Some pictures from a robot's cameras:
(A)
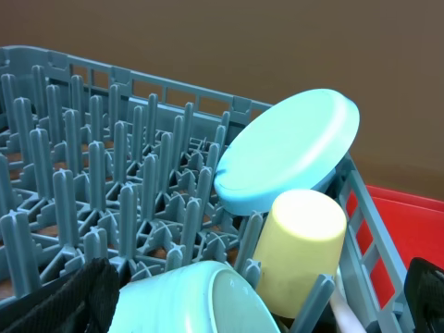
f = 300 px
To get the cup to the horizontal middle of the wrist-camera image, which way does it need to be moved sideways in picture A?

Left.

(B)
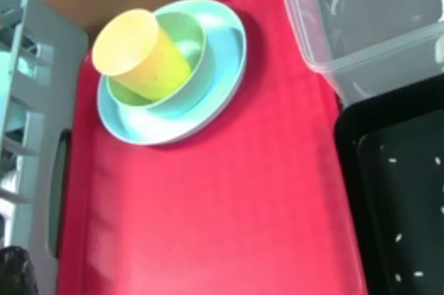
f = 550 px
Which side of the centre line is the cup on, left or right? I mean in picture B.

Left.

